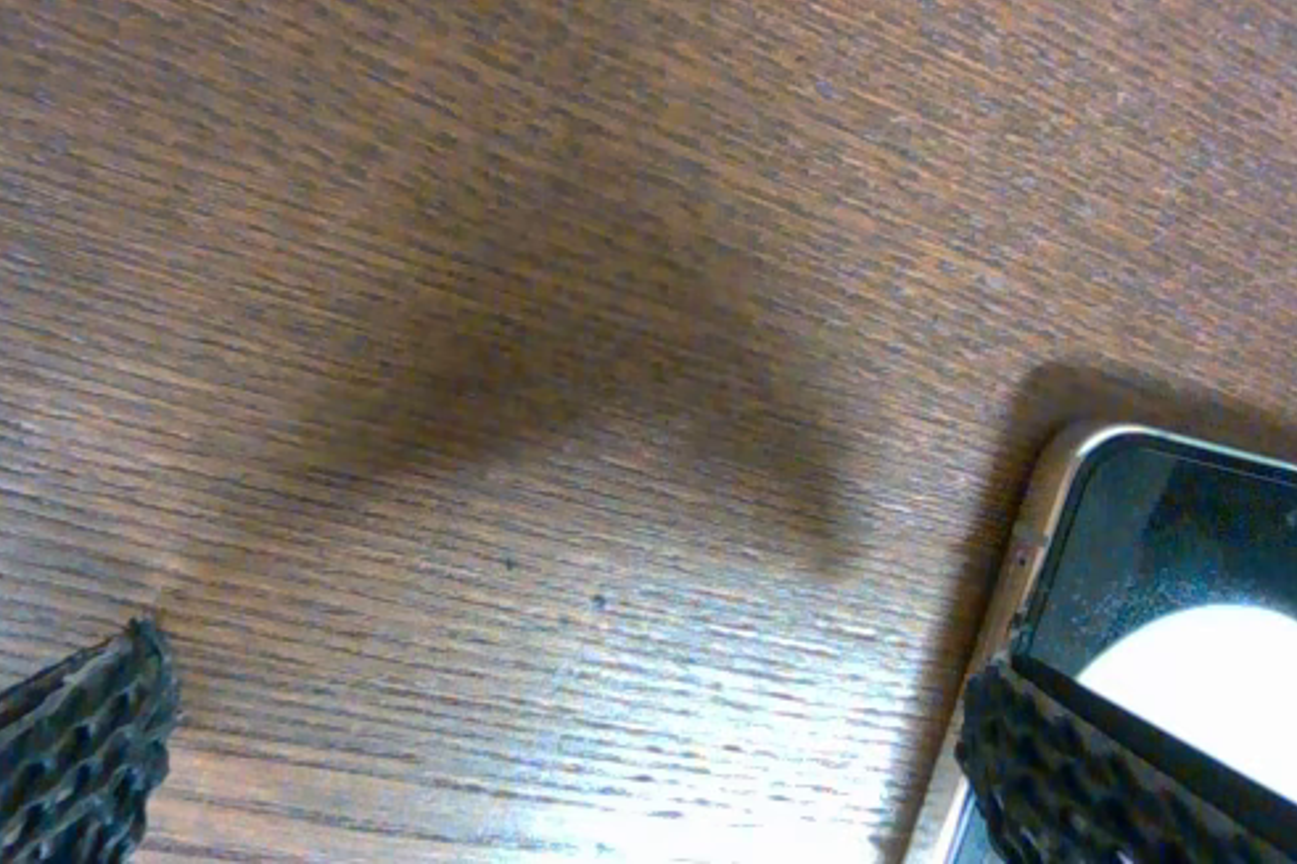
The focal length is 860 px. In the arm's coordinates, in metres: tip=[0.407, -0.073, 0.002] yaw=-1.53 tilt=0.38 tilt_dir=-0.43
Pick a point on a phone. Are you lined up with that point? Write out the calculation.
Phone: pixel (1213, 585)
Going straight down, the gripper lands at: (559, 647)
Offset right in the image ≈ 0.092 m
Offset up in the image ≈ 0.004 m
Image right, in the arm's axes = (cos(yaw), sin(yaw)) = (cos(-1.53), sin(-1.53)) = (0.041, -0.999)
Image up, in the arm's axes = (-sin(yaw), cos(yaw)) = (0.999, 0.041)
Move = offset right × image right + offset up × image up = 0.092 × (0.041, -0.999) + 0.004 × (0.999, 0.041) = (0.008, -0.092) m
New position = tip + move = (0.407, -0.073) + (0.008, -0.092) = (0.415, -0.165) m
Length of the move = √(0.008² + (-0.092)²) = 0.092 m
Lined up (within 0.02 m)? 0.092 ≥ 0.02, so no
